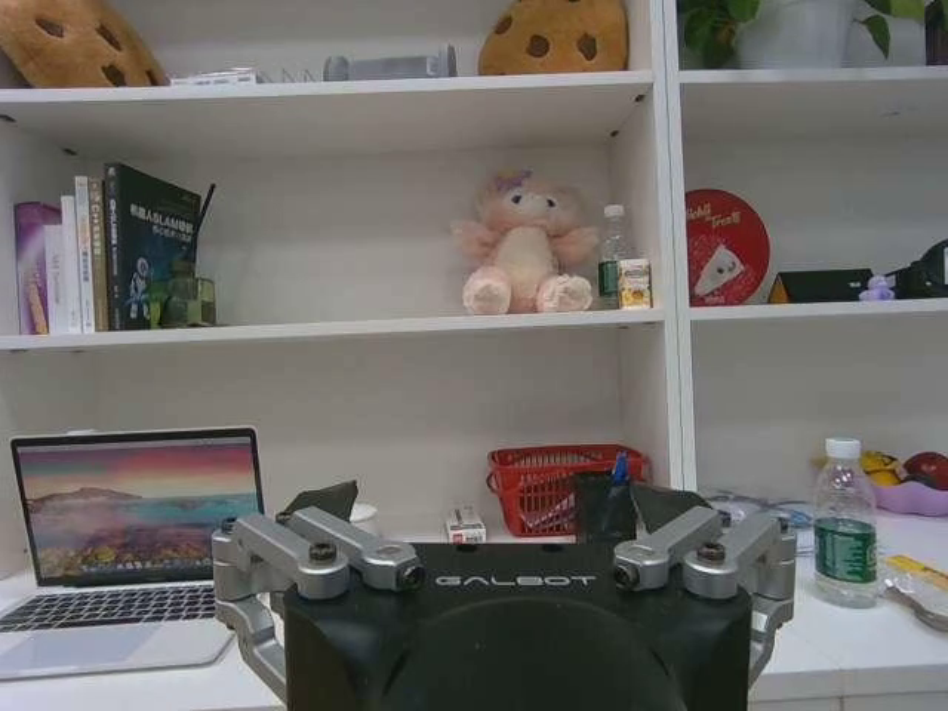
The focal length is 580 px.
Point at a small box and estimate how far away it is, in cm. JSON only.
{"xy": [462, 525], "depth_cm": 92.0}
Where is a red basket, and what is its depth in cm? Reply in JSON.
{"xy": [531, 480], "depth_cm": 89.2}
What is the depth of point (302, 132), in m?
0.951
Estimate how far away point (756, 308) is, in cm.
83.9
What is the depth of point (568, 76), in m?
0.832
